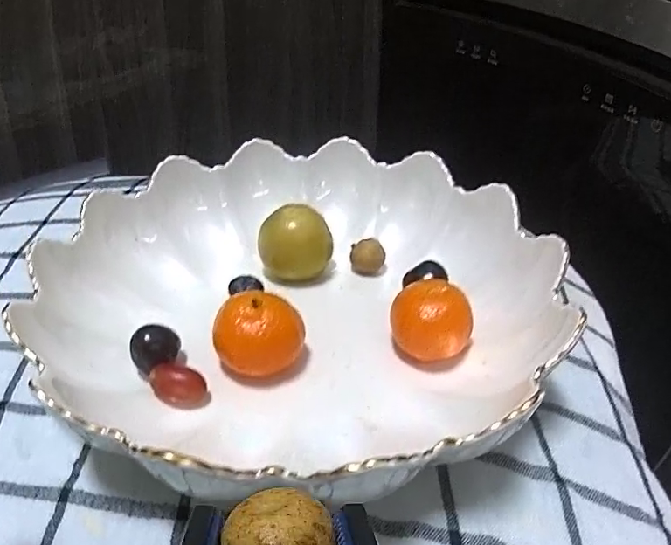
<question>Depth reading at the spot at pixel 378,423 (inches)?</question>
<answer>About 9.8 inches.</answer>
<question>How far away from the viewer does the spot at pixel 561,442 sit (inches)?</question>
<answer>About 9.7 inches.</answer>
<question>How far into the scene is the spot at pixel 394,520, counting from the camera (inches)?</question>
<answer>About 8.4 inches.</answer>
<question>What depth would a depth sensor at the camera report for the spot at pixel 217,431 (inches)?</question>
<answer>About 9.5 inches.</answer>
